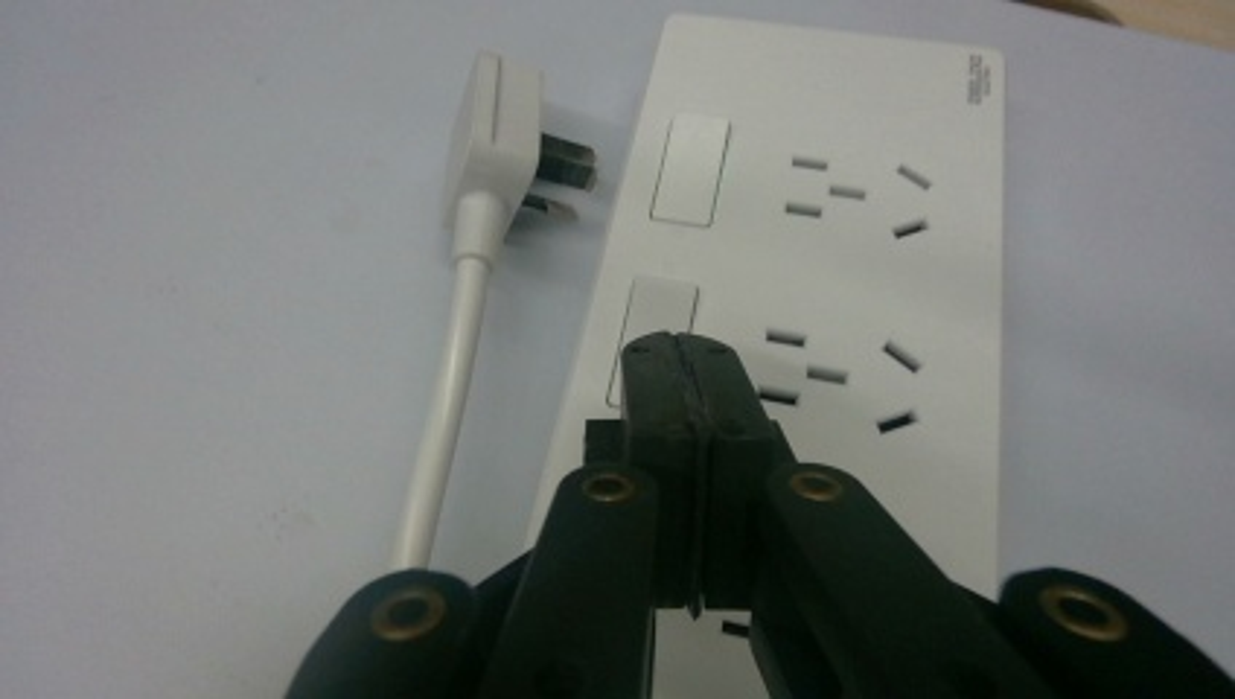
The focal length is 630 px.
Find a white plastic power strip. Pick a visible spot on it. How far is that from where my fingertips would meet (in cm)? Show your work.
Where the fingertips would meet: pixel (666, 397), depth ≈ 11.2 cm
White plastic power strip: pixel (808, 225), depth ≈ 14.1 cm
Ahead = object depth - fingertip depth = 14.1 - 11.2 = 2.9 cm
Right of the fingertips ≈ 3.4 cm
Down from the fingertips ≈ -3.6 cm
Total distance = √(ahead² + right² + down²) = √(2.9² + 3.4² + (-3.6)²) = 5.7 cm
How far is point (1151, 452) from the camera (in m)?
0.14
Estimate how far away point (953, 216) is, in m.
0.14
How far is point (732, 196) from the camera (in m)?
0.14
